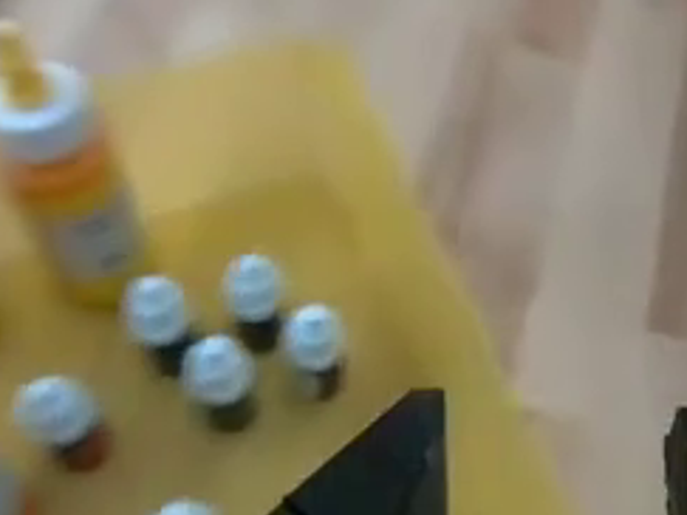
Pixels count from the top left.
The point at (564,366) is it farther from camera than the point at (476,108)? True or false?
False
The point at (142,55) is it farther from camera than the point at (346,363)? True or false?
True
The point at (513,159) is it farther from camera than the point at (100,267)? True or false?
True
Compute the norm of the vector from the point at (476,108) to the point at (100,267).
It's about 0.170 m.
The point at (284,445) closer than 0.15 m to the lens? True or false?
False
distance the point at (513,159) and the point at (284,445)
Roughly 0.152 m in a straight line.
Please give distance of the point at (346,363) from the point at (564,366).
roughly 0.080 m
